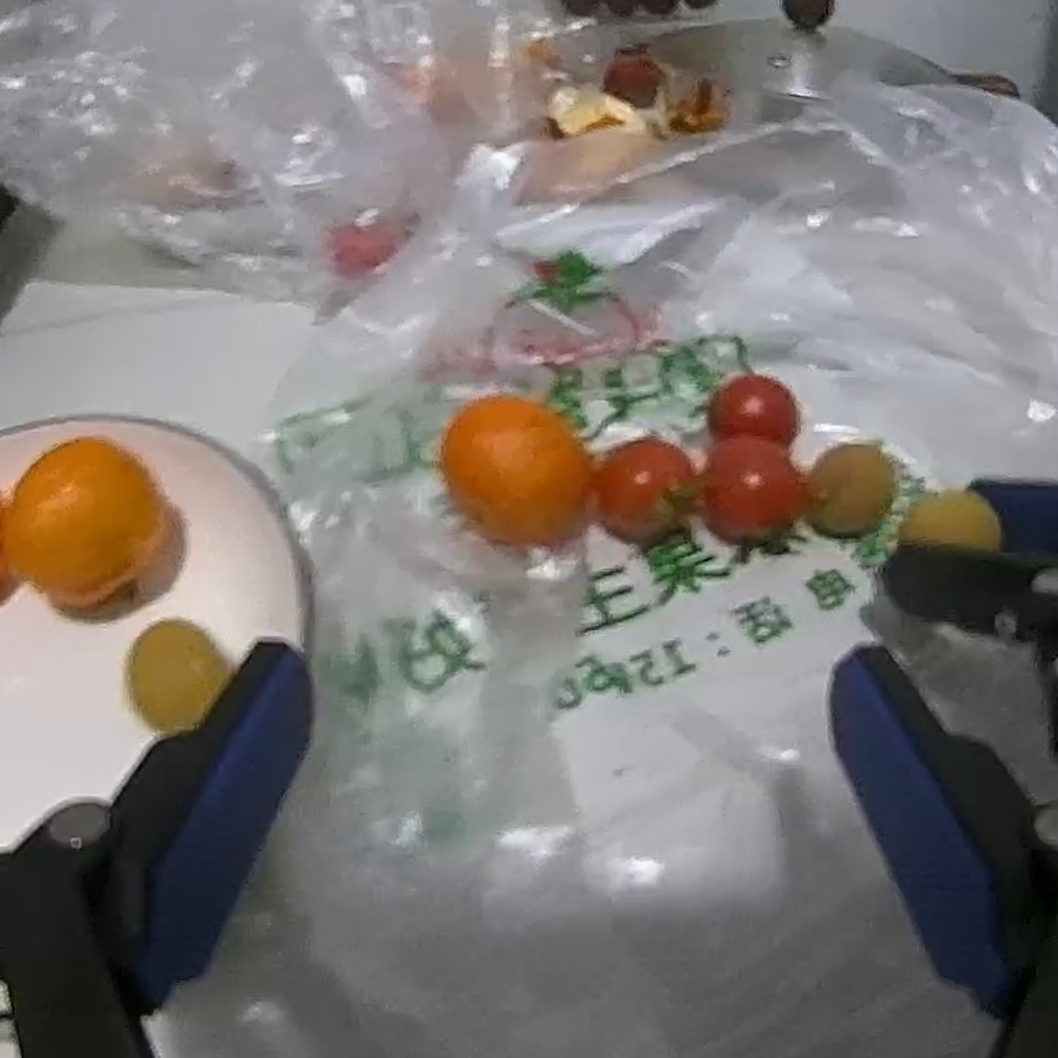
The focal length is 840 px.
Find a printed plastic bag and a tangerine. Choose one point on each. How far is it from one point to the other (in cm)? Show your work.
Printed plastic bag: pixel (580, 1024), depth ≈ 12.6 cm
Tangerine: pixel (511, 462), depth ≈ 20.4 cm
Difference across the image ≈ 10.2 cm
Depth difference = 20.4 - 12.6 = 7.8 cm
Distance = √(difference across the image² + depth difference²) = √(10.2² + 7.8²) = 12.8 cm
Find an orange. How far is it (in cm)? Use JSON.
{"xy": [86, 517], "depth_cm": 17.6}
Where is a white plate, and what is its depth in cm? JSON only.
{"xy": [3, 715], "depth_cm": 16.9}
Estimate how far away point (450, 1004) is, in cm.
12.9
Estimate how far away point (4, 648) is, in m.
0.18
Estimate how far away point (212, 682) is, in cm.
16.2
